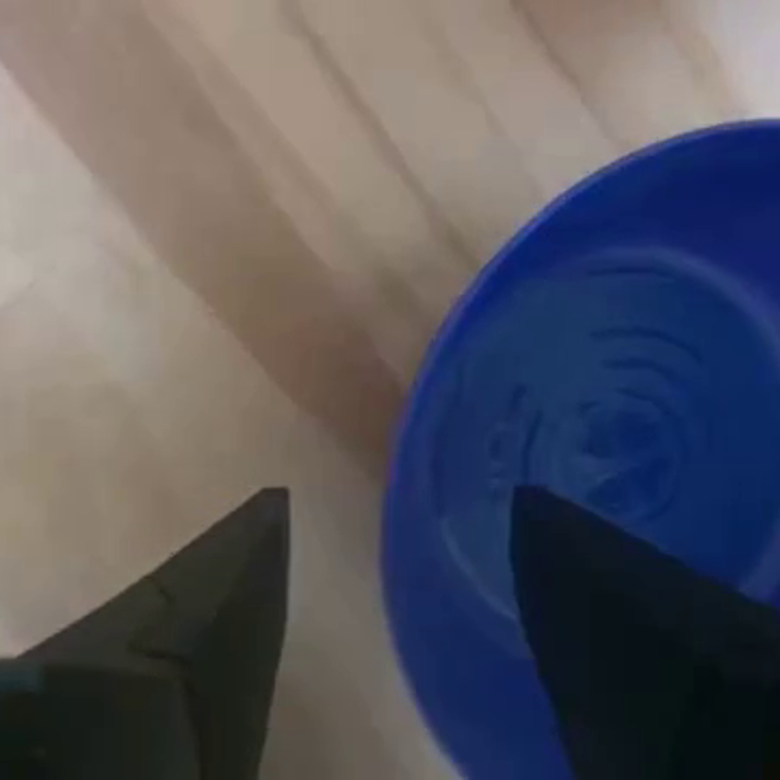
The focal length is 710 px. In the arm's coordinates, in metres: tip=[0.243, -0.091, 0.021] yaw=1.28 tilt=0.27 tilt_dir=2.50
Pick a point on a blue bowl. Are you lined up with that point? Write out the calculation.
Blue bowl: pixel (718, 412)
Going straight down, the gripper lands at: (373, 466)
Offset right in the picture ≈ 0.073 m
Offset up in the picture ≈ 0.011 m
Picture right, in the arm's axes = (cos(yaw), sin(yaw)) = (cos(1.28), sin(1.28)) = (0.287, 0.958)
Picture up, in the arm's axes = (-sin(yaw), cos(yaw)) = (-0.958, 0.287)
Move = offset right × picture right + offset up × picture up = 0.073 × (0.287, 0.958) + 0.011 × (-0.958, 0.287) = (0.010, 0.073) m
Goal = tip + move = (0.243, -0.091) + (0.010, 0.073) = (0.253, -0.018) m
Length of the move = √(0.010² + 0.073²) = 0.074 m
Lined up (within 0.02 m)? 0.074 ≥ 0.02, so no
